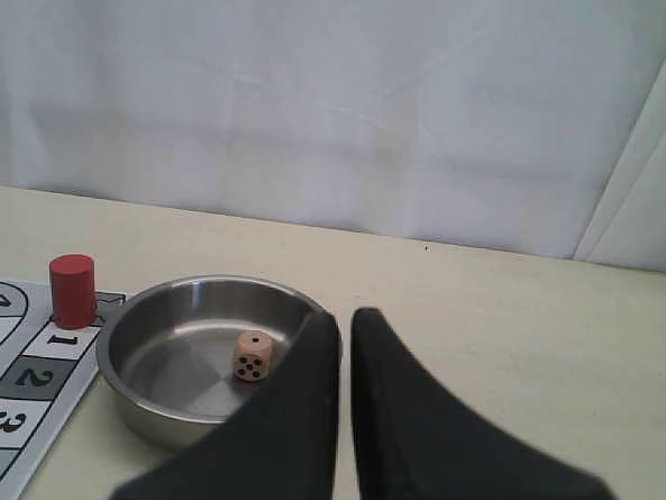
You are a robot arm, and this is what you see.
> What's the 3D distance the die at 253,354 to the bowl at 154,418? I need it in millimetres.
It comes to 100mm.
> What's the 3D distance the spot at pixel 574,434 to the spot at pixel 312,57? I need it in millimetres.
It comes to 455mm.
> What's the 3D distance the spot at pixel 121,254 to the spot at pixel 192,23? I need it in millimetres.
It comes to 269mm.
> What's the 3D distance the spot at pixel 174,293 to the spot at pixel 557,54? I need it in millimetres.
It comes to 484mm.
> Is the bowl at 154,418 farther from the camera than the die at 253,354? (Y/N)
N
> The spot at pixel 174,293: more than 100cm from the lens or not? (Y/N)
N
